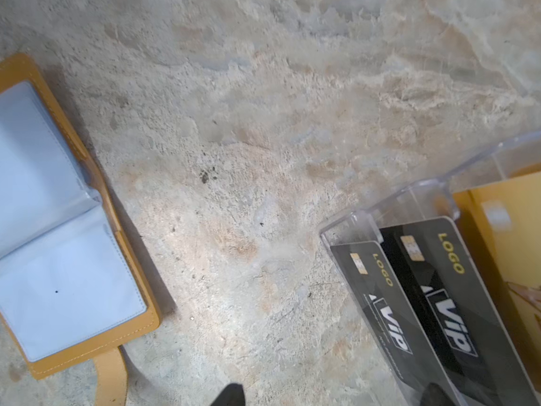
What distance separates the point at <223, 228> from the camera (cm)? 19.9 centimeters
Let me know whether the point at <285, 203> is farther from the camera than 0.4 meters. no
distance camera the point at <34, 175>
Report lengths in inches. 8.7 inches
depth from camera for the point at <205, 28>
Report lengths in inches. 7.6 inches
